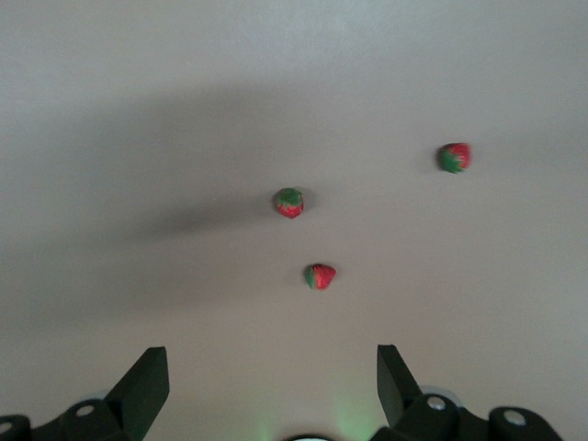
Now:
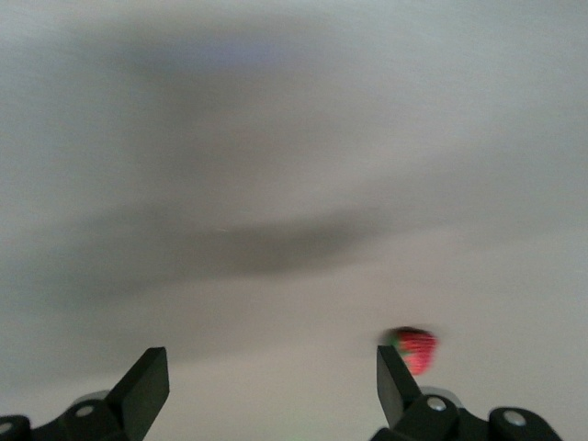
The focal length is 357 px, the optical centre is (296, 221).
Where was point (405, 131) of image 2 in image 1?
[303, 150]
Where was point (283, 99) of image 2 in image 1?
[246, 134]
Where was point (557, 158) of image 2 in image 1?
[379, 164]
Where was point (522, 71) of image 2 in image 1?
[352, 124]
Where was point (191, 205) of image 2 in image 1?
[201, 185]
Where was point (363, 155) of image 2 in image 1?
[284, 161]
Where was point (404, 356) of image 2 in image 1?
[315, 276]
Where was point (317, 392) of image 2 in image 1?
[270, 310]
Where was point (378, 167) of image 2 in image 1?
[293, 167]
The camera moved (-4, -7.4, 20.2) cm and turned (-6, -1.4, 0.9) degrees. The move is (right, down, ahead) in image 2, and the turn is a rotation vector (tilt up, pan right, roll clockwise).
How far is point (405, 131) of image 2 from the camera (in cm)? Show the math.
Same point in image 1: (303, 150)
Lens distortion: small
Without the rotation = (303, 150) rotated by (6, 1.4, -0.9) degrees = (311, 110)
Shift in x = 311 - 405 = -94 px
Pixels from centre = 311 - 296 = 15 px
Depth = (focal length · move right - pixels from centre · move ahead) / shift = (357 · (-4) - 15 · 20.2) / (-94) = (-1428 - 303) / (-94) = -1731 / (-94) = 18.4 cm
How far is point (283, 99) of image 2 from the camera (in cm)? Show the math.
Same point in image 1: (246, 134)
Lens distortion: small
Without the rotation = (246, 134) rotated by (6, 1.4, -0.9) degrees = (252, 94)
Shift in x = 252 - 283 = -31 px
Pixels from centre = 252 - 296 = -44 px
Depth = (focal length · move right - pixels from centre · move ahead) / shift = (357 · (-4) - (-44) · 20.2) / (-31) = (-1428 - (-888.8)) / (-31) = -539.2 / (-31) = 17.4 cm
